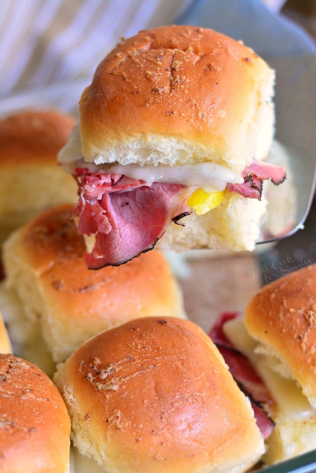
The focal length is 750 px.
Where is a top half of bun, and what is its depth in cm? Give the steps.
Position in the image: (178, 101)
Endpoints: (81, 112), (272, 90)
Size in the image = √((272 − 81)² + (112 − 90)²) = 192 px
Real size ≈ 6.1 cm
Depth = focal length × real size ÷ size in the image = 750 × 6.1 ÷ 192 = 23.8 cm
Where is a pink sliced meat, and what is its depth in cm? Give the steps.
Position in the image: (243, 373)
Endpoints: (217, 319), (271, 432)
Size in the image = √((271 − 217)² + (432 − 319)²) = 125 px
Real size ≈ 4.4 cm
Depth = focal length × real size ÷ size in the image = 750 × 4.4 ÷ 125 = 26.4 cm
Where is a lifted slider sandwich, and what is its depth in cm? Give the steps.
Position in the image: (172, 145)
Endpoints: (123, 262), (220, 33)
Size in the image = √((220 − 123)² + (262 − 33)²) = 249 px
Real size ≈ 8.1 cm
Depth = focal length × real size ÷ size in the image = 750 × 8.1 ÷ 249 = 24.4 cm
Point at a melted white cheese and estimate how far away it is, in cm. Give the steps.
Position in the image: (168, 173)
Endpoints: (63, 166), (242, 179)
Size in the image = √((242 − 63)² + (179 − 166)²) = 179 px
Real size ≈ 5.8 cm
Depth = focal length × real size ÷ size in the image = 750 × 5.8 ÷ 179 = 24.3 cm
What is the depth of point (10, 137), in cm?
33.3
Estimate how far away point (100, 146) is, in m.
0.235
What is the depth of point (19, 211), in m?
0.339
